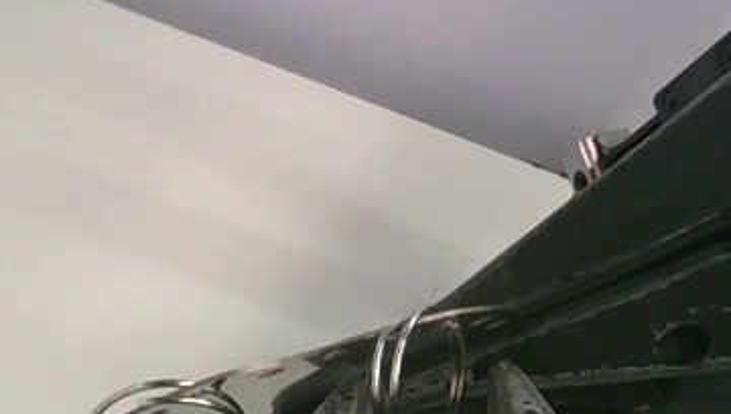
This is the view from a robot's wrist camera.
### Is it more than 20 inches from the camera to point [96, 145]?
Yes

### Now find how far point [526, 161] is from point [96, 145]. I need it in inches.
17.6 inches

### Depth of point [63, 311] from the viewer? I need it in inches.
25.3 inches

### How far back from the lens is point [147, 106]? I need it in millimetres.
858 millimetres

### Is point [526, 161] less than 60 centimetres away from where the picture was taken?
No

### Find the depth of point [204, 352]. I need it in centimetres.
63.3 centimetres

